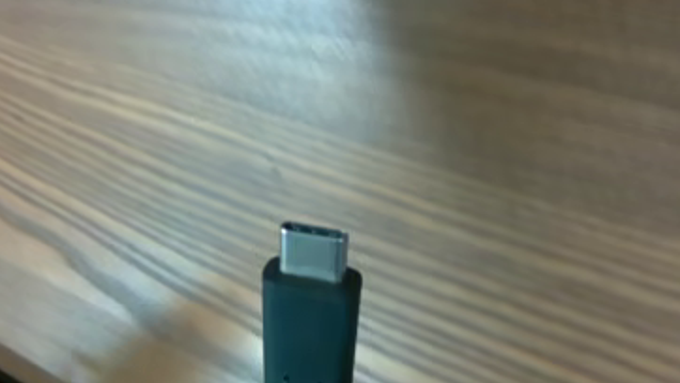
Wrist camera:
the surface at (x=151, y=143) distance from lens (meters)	0.350
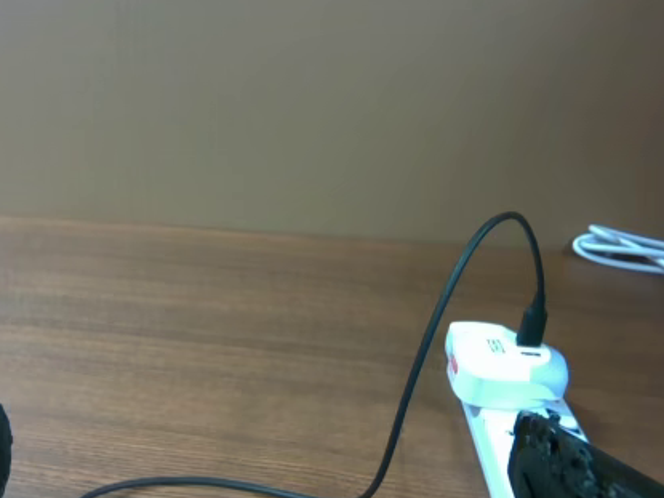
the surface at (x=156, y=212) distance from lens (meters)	0.627
